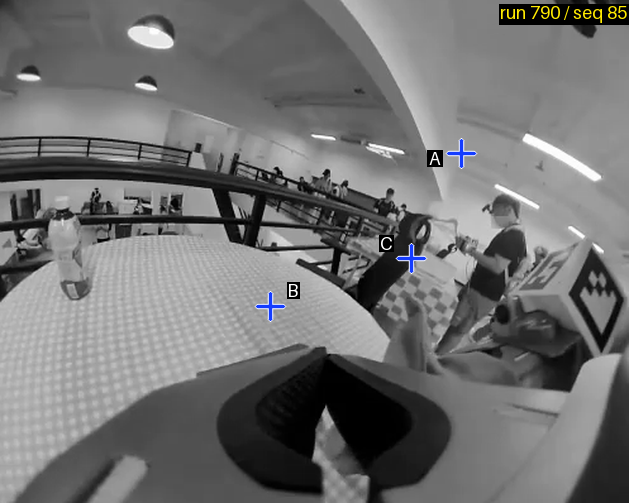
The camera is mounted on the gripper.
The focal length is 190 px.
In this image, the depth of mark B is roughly 0.51 meters.
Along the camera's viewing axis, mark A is 4.45 meters out.
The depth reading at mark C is 0.84 meters.
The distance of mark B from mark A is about 6.73 meters.
